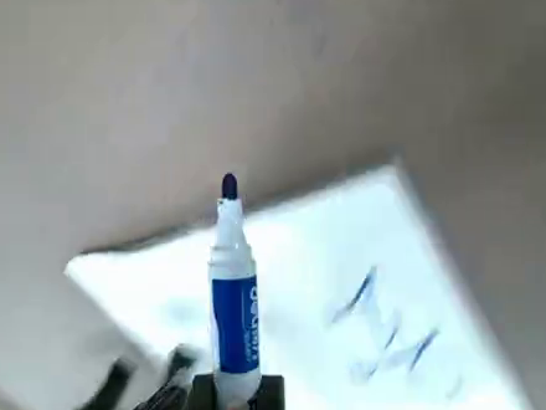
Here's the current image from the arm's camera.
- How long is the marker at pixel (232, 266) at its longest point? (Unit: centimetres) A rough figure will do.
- About 7 cm
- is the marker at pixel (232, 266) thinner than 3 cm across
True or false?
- True
